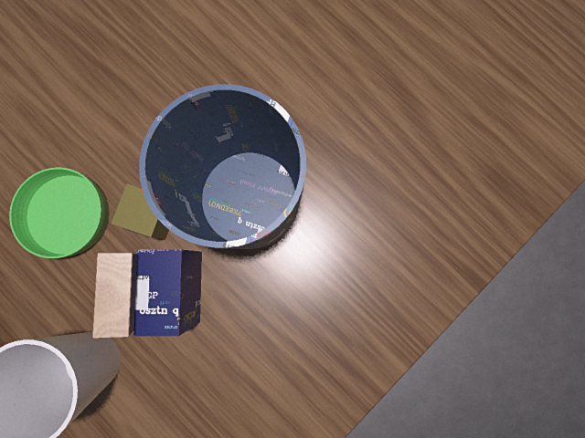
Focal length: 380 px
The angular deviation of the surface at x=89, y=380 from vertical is 7 deg.
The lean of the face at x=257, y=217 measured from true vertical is 90 deg.
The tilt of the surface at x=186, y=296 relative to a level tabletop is 90 deg.
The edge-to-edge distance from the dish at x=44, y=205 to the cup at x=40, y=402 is 7.1 cm.
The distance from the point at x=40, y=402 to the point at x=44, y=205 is 18.1 cm.
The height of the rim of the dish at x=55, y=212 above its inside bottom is 1.8 cm.
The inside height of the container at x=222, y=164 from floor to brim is 13.4 cm.
